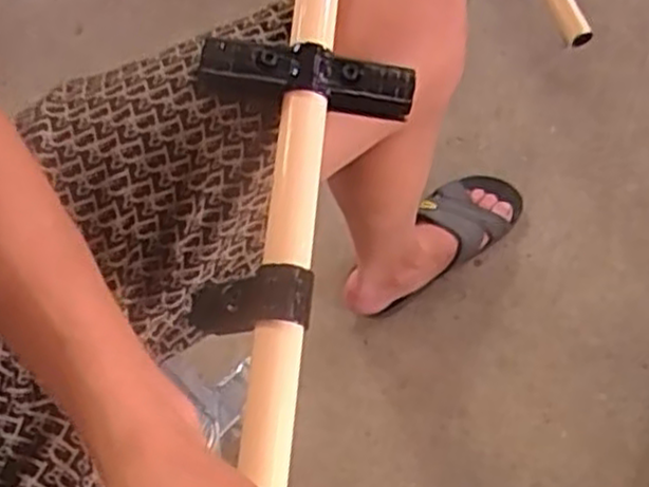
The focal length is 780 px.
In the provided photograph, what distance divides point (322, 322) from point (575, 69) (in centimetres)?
49.3

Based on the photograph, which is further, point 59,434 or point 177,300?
point 177,300

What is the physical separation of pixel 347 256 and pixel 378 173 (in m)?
0.306

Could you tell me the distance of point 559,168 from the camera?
41.10 inches

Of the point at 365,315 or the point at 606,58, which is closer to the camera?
the point at 365,315

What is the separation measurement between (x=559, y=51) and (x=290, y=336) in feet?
2.605

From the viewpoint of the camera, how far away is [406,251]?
867 millimetres

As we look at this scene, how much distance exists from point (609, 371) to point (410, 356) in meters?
0.234

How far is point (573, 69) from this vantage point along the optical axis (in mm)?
1077

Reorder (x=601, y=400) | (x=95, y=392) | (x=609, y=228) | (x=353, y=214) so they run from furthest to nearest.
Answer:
(x=609, y=228) > (x=601, y=400) > (x=353, y=214) > (x=95, y=392)

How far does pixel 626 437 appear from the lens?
0.900 meters

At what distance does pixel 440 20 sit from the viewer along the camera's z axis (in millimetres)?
514

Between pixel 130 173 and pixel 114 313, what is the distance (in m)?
0.129

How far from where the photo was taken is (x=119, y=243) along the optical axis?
0.485m

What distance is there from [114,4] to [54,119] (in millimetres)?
705

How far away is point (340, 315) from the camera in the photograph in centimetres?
95.0

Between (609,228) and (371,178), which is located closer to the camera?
(371,178)

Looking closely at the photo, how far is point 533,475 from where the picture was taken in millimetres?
885

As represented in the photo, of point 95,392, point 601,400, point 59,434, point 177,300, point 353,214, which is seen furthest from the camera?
point 601,400

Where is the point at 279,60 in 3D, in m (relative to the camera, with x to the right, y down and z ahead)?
(-0.027, -0.108, 0.469)

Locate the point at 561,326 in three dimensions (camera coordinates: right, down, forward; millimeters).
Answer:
(290, 102, 961)

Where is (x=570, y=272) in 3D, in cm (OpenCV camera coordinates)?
(30.7, 3.6, 98.8)

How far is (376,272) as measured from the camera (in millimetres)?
877
